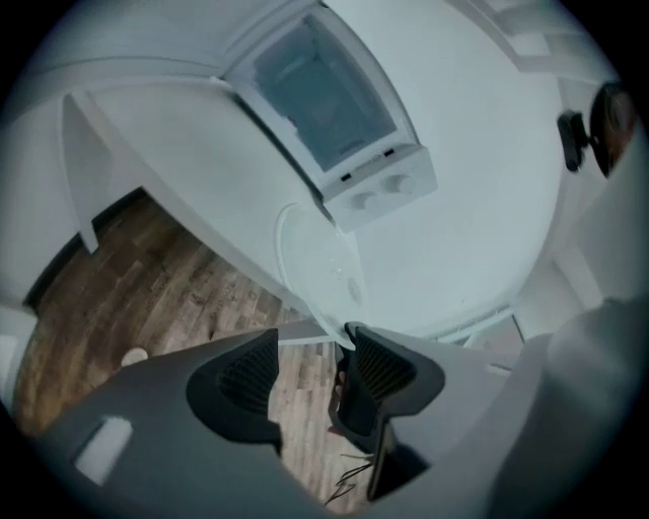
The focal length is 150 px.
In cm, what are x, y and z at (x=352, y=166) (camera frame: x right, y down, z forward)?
(5.8, -19.1, 28.7)

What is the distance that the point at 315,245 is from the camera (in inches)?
9.69

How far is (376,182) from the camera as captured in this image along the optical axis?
27.7 centimetres

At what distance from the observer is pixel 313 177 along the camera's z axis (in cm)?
30.8

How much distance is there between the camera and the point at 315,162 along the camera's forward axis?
11.43 inches

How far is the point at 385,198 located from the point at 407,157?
0.091 metres

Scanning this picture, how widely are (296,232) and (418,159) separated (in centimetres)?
26.4

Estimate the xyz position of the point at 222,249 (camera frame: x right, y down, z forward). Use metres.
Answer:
(-0.091, -0.008, 0.122)

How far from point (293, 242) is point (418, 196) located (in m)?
0.279

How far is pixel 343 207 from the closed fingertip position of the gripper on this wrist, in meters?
0.268

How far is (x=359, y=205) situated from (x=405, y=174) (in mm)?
111

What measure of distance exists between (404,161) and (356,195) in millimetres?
115

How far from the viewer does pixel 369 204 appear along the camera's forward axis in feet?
0.993

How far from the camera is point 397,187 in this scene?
272 mm

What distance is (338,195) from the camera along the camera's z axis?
0.992ft

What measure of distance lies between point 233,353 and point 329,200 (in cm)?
30.5

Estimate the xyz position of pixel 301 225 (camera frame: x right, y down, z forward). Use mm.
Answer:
(-35, -51, 230)

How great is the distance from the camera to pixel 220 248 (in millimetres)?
121

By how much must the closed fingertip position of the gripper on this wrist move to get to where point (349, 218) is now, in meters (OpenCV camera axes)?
(0.048, -0.145, 0.228)

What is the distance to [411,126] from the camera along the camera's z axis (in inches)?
8.35
